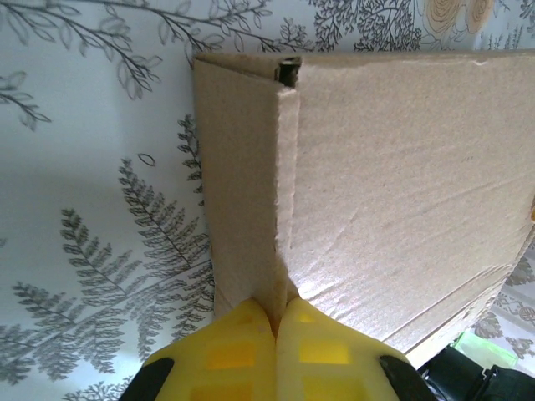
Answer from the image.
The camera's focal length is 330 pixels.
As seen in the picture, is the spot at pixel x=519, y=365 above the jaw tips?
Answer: no
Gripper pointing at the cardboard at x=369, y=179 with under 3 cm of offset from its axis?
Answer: no
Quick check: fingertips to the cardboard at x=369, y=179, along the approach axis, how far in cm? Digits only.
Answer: 1.9
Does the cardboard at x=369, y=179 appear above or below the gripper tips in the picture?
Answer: above
